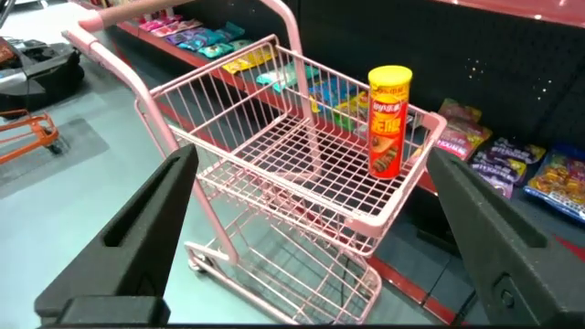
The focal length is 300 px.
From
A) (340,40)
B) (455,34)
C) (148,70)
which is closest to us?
(455,34)

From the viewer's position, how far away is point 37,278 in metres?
1.152

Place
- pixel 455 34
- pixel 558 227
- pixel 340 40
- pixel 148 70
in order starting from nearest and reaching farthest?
pixel 558 227
pixel 455 34
pixel 340 40
pixel 148 70

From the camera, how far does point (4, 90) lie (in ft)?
5.607

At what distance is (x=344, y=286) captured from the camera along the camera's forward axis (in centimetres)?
100.6

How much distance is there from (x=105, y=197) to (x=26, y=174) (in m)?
0.522

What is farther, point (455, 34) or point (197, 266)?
point (197, 266)

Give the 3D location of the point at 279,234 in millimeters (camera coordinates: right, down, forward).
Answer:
(-57, 250, 1155)

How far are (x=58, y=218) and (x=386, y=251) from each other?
1.428m

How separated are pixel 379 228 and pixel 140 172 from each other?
1444 millimetres

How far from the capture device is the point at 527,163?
2.399ft

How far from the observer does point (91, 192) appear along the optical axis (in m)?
1.424

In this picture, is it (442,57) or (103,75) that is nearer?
(442,57)

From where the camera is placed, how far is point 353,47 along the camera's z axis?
102.3 cm

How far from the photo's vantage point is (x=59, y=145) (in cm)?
165.3

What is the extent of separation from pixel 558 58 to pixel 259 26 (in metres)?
1.040

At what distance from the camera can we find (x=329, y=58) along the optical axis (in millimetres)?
1111

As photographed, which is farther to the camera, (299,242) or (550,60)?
(299,242)

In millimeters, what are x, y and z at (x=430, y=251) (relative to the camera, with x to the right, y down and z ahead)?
(469, 278, 1011)

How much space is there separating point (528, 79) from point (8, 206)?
2086 millimetres

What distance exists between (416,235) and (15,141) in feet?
7.116

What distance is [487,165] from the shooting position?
0.731m

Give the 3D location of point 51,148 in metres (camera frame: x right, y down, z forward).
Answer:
(-1.351, -0.124, 1.630)
